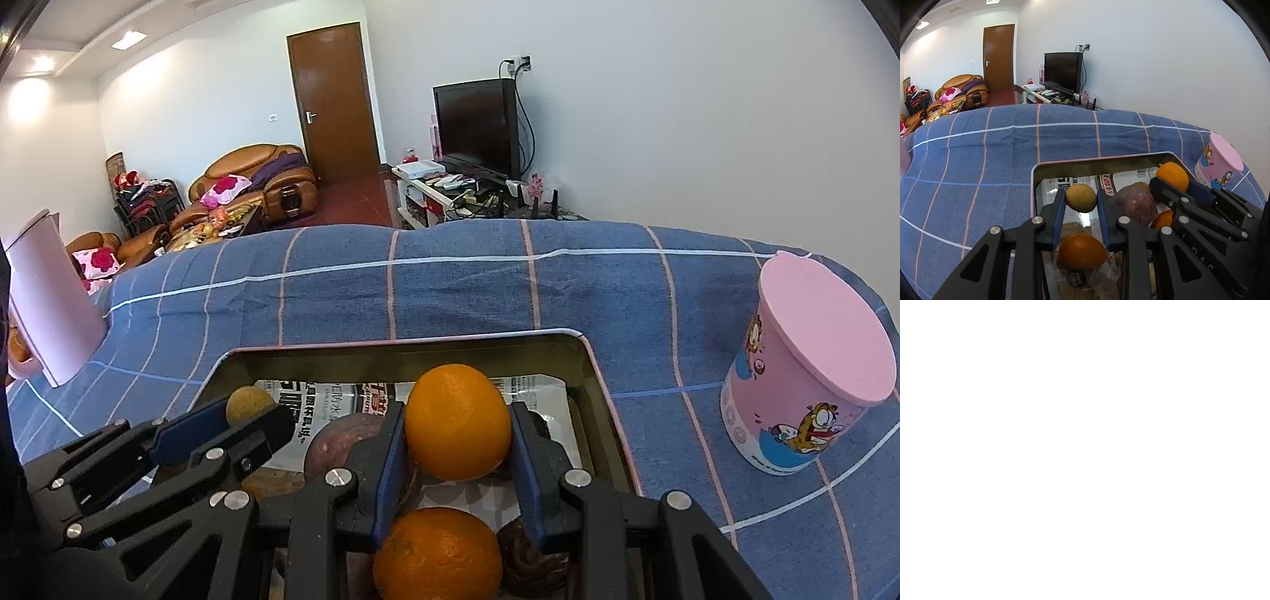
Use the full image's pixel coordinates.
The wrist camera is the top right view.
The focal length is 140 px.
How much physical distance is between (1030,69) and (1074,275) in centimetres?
312.3

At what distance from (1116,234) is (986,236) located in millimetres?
74

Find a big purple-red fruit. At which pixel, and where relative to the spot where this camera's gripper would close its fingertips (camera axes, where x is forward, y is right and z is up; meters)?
(1136, 205), offset (-0.017, 0.049, -0.007)

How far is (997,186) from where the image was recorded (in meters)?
0.162

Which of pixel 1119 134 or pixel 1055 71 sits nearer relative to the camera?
pixel 1119 134

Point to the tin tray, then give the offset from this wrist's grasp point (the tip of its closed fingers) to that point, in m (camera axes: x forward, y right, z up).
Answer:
(1033, 182), offset (-0.007, -0.043, 0.012)

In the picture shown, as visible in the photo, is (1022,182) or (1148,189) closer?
(1148,189)

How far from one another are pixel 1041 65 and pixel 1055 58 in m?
0.569

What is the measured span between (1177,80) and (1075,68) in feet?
3.150

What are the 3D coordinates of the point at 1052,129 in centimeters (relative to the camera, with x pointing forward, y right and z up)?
(20.3, -4.2, 4.3)

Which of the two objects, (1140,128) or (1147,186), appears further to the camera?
(1140,128)

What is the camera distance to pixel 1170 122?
0.242 metres

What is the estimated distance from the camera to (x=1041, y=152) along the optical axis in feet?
0.649

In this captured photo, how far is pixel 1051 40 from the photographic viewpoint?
153.1cm

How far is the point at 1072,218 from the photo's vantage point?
0.145m

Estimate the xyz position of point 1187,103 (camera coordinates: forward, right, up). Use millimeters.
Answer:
(688, 700, 360)

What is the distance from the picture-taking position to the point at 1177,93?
71.5cm

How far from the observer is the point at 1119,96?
1.119 m

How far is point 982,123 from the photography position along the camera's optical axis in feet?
0.620

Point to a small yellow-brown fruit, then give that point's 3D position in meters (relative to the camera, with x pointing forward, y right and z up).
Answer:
[1081, 198], at (0.108, 0.000, -0.032)
